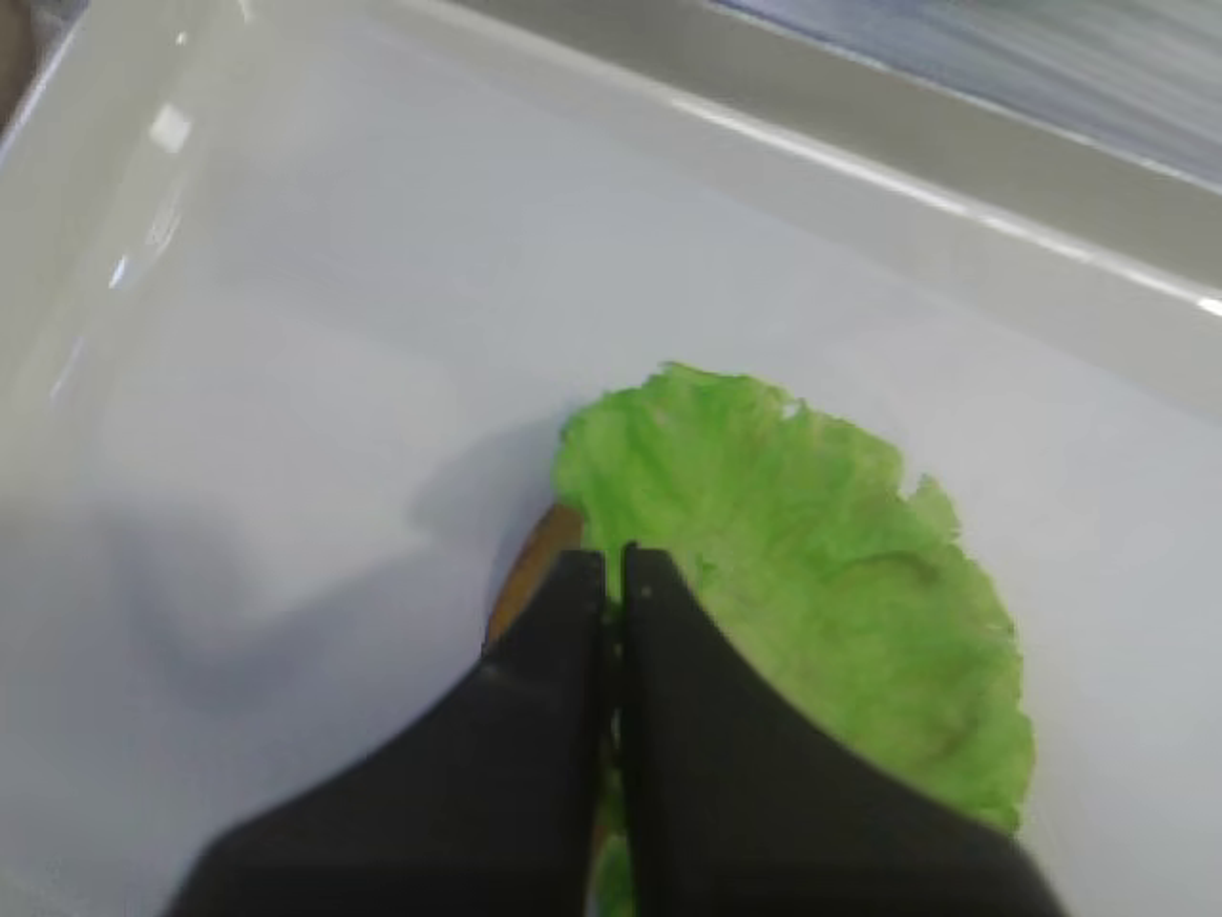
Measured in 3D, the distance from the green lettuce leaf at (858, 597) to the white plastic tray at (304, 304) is 0.137 meters.
